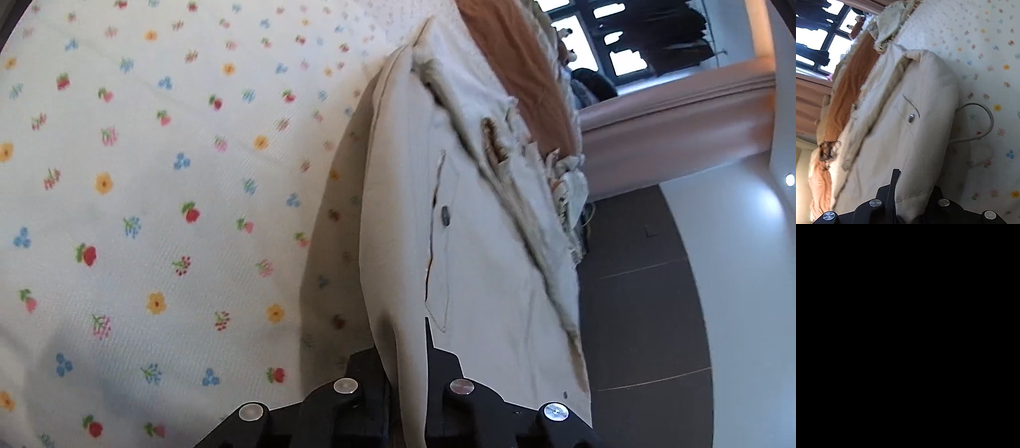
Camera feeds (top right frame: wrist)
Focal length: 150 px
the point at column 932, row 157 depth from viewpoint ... 0.088 m.
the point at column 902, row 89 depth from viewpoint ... 0.306 m.
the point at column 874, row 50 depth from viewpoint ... 0.890 m.
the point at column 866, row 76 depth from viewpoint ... 0.914 m.
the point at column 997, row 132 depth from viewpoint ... 0.115 m.
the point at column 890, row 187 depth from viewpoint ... 0.091 m.
